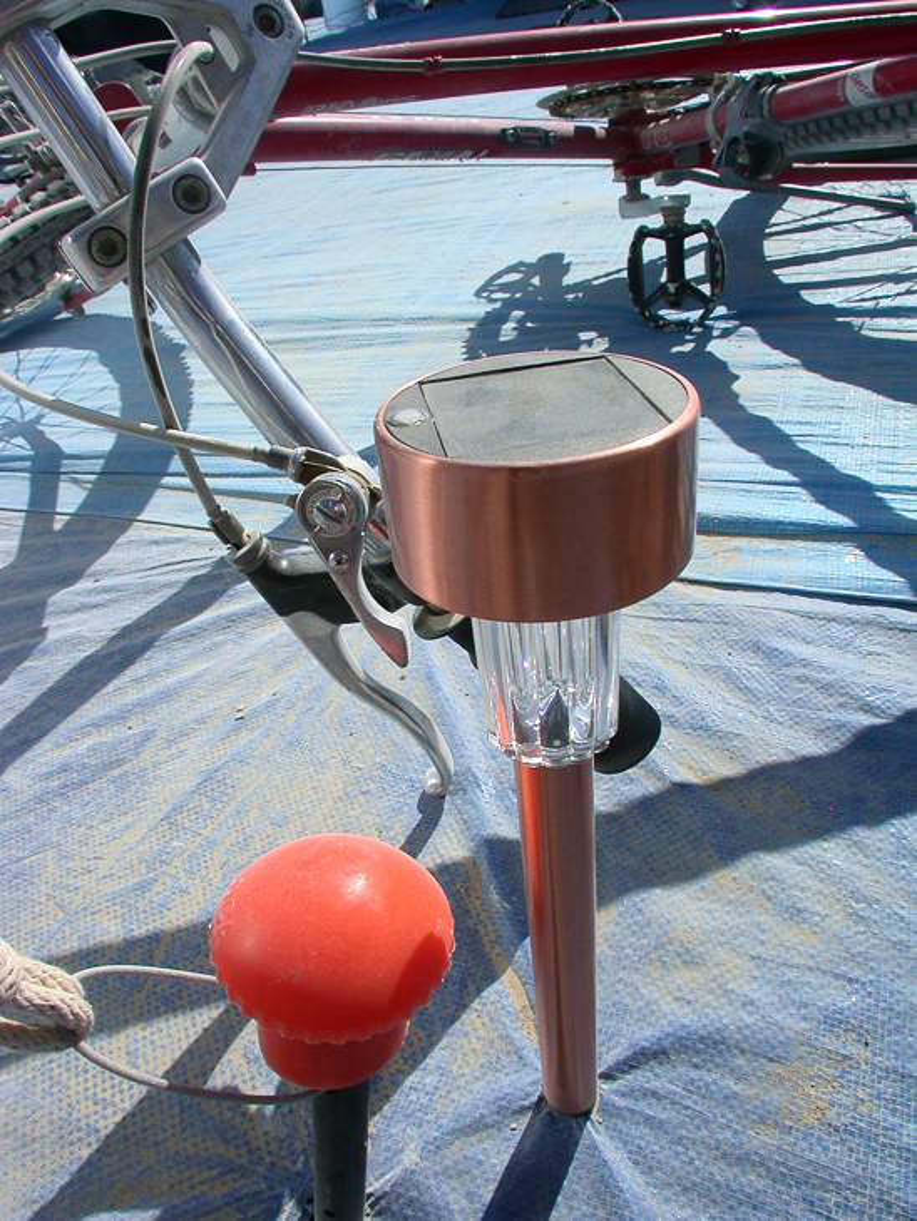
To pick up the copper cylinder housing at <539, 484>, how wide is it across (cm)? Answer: Around 7.5 centimeters across.
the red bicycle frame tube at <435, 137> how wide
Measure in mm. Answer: Probably around 35 millimeters.
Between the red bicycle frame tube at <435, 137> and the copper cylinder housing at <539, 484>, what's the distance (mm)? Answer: About 910 millimeters.
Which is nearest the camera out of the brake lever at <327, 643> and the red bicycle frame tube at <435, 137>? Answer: The brake lever, I think.
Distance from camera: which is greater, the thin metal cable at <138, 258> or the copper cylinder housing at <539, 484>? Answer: The farther one is the thin metal cable.
